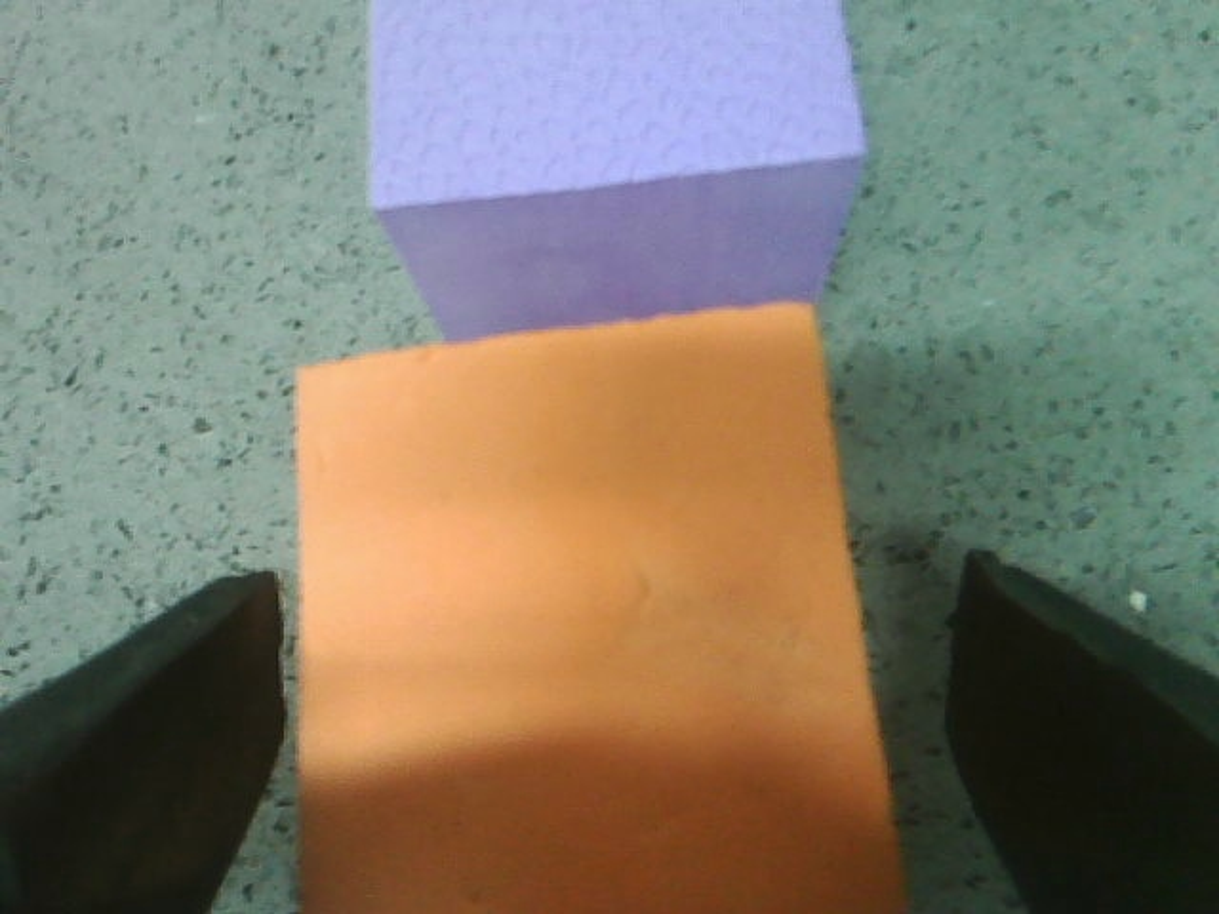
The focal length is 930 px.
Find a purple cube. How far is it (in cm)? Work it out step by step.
Position in the image: (591, 160)
Edges: (372, 169), (859, 169)
Apparent size = 859 - 372 = 487 px
Real size ≈ 5.9 cm
Distance from the camera = focal length × real size / apparent size = 930 × 5.9 / 487 = 11.3 cm
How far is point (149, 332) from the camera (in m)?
0.177
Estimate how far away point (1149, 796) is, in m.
0.075
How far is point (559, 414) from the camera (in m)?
0.104
